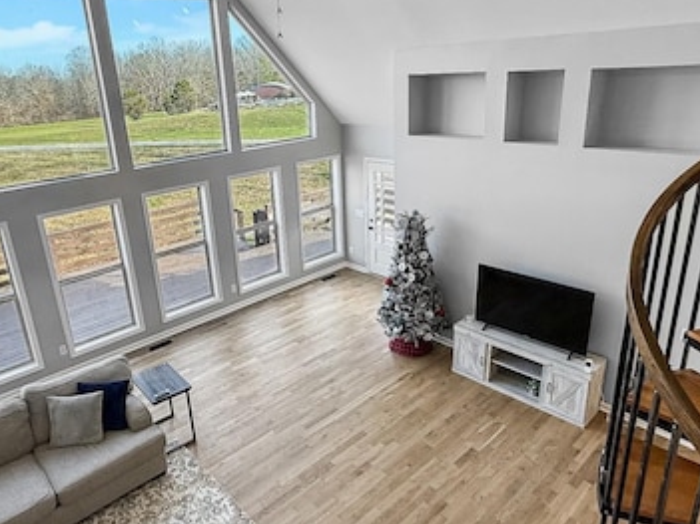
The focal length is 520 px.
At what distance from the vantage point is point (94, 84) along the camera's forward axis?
5396 mm

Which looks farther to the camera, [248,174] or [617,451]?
[248,174]

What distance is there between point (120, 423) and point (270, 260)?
399 cm

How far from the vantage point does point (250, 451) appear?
467 centimetres

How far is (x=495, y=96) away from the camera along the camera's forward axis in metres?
5.12

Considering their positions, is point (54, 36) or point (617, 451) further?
point (54, 36)

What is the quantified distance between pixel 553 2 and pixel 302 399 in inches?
167

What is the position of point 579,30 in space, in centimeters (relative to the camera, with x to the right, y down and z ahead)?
(189, -194, 440)

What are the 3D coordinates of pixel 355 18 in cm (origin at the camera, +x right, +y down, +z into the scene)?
(4, -259, 543)

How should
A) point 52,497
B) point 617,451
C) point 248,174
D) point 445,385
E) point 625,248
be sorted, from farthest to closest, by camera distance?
point 248,174, point 445,385, point 625,248, point 52,497, point 617,451

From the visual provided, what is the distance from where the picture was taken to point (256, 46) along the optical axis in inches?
265

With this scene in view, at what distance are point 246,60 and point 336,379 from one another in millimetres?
4199

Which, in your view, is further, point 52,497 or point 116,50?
point 116,50

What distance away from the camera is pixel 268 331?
6741mm

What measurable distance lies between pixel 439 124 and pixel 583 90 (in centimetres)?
188

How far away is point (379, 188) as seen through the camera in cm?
794

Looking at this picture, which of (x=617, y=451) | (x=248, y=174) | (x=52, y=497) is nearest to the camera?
(x=617, y=451)

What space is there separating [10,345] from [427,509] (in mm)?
4784

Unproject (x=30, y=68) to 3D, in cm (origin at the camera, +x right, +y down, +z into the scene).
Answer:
(-322, -196, 497)

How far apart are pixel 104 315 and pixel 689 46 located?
6440mm

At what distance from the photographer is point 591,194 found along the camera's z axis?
4.77m

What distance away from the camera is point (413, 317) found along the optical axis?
5943 mm

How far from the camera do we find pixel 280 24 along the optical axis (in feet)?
20.7
